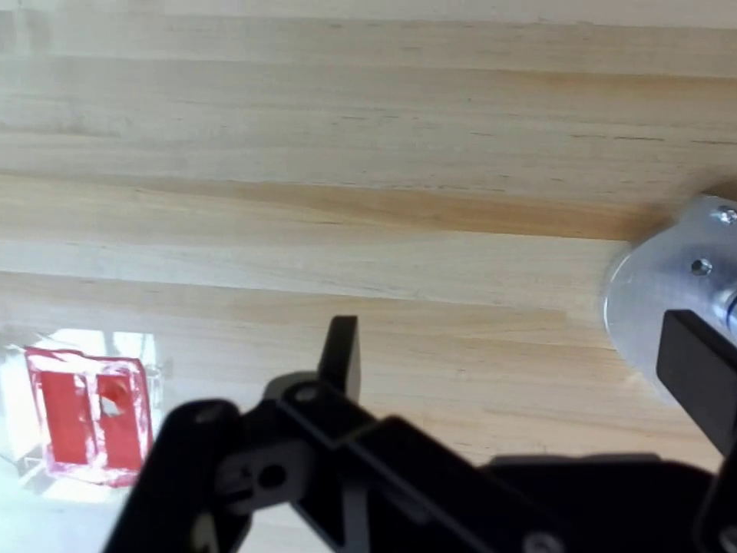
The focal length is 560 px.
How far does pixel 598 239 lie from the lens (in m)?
0.483

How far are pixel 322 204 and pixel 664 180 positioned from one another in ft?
0.970

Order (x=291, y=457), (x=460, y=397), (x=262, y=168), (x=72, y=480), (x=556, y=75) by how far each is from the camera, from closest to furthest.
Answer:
1. (x=291, y=457)
2. (x=556, y=75)
3. (x=262, y=168)
4. (x=460, y=397)
5. (x=72, y=480)

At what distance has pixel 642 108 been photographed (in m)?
0.445

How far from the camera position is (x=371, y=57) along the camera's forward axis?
47.1 cm

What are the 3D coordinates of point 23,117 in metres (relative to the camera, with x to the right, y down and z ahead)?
(-0.317, -0.146, 0.540)

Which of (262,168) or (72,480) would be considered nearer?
(262,168)

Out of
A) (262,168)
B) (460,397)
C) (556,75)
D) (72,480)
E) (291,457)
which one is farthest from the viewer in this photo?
(72,480)

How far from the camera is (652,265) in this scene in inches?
18.08

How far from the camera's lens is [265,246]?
21.19 inches

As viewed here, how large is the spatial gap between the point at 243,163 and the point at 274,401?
42.6 centimetres

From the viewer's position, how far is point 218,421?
0.357 feet

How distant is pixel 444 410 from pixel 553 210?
223mm

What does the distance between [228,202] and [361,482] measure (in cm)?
46.6

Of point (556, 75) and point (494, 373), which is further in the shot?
point (494, 373)

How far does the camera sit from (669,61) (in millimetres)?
432

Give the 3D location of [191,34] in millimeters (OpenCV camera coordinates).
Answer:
(-150, -207, 491)

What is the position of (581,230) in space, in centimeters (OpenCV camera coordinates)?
(18.6, -4.0, 48.3)

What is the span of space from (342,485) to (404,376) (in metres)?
0.458

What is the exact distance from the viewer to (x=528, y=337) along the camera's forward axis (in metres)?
0.520

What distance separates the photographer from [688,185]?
1.498ft

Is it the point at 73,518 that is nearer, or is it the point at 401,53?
the point at 401,53

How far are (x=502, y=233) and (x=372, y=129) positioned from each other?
14.6 centimetres
